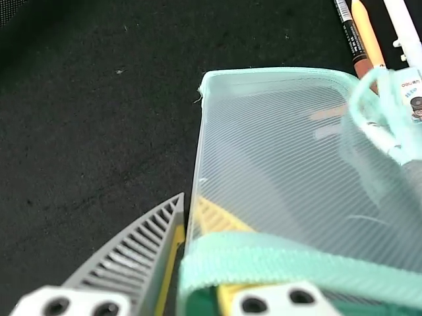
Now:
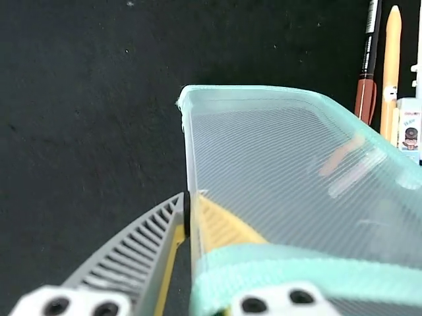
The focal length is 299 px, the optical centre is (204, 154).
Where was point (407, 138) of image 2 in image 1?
[415, 109]
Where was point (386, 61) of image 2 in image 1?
[363, 44]
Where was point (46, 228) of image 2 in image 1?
hidden
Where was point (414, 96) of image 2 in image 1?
[408, 66]
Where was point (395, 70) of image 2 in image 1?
[377, 49]
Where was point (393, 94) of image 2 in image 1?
[383, 71]
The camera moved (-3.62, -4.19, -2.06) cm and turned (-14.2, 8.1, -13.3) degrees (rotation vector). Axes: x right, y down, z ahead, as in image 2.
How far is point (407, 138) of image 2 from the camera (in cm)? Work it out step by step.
Match in image 1: (415, 109)
Lens distortion: small
Without the rotation = (415, 109) rotated by (14.2, -8.1, 13.3) degrees = (378, 82)
Parallax in y = 82 - 138 = -56 px
Pixels from centre = 82 - 154 = -72 px
Depth = (focal length · move down - pixels from centre · move ahead) / parallax = (299 · (-4.19) - (-72) · (-2.06)) / (-56) = (-1252.81 - 148.32) / (-56) = -1401.13 / (-56) = 25.0 cm
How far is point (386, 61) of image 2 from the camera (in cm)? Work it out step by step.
Match in image 1: (363, 44)
Lens distortion: small
Without the rotation = (363, 44) rotated by (14.2, -8.1, 13.3) degrees = (357, 1)
Parallax in y = 1 - 61 = -60 px
Pixels from centre = 1 - 154 = -153 px
Depth = (focal length · move down - pixels from centre · move ahead) / parallax = (299 · (-4.19) - (-153) · (-2.06)) / (-60) = (-1252.81 - 315.18) / (-60) = -1567.99 / (-60) = 26.1 cm
